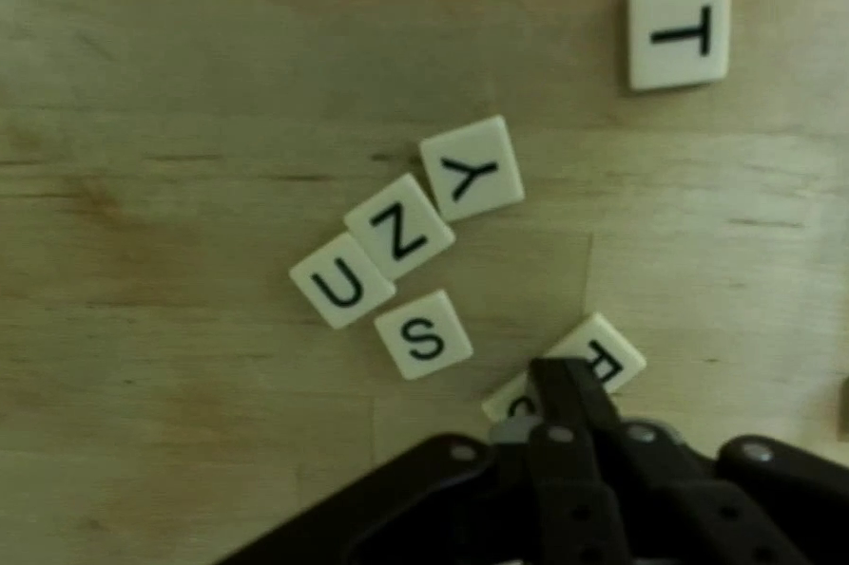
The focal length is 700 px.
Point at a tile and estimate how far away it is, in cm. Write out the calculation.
Position in the image: (469, 160)
Edges: (430, 182), (515, 156)
Apparent span = √((515 − 430)² + (182 − 156)²) = 89 px
Real span ≈ 1.9 cm
Distance from the camera = focal length × real span ÷ apparent span = 700 × 1.9 ÷ 89 = 14.9 cm
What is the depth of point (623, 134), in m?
0.150
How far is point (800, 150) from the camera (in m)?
0.149
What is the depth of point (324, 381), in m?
0.181
